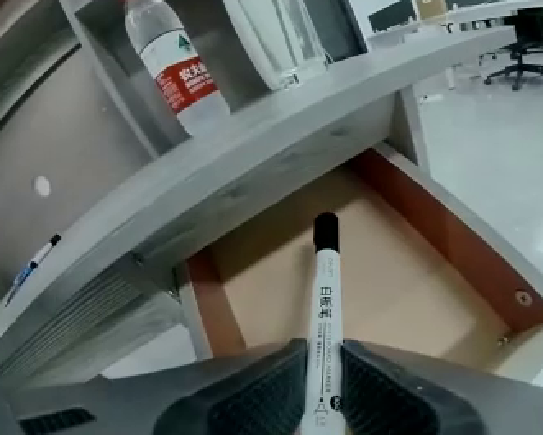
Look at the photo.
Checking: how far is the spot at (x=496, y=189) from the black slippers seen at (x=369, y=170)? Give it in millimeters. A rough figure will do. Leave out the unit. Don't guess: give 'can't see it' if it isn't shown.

can't see it

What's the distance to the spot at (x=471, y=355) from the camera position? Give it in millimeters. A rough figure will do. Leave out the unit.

119

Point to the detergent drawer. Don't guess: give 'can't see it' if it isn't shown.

can't see it

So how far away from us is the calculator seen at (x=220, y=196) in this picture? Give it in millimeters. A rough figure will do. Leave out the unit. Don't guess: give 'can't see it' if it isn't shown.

can't see it

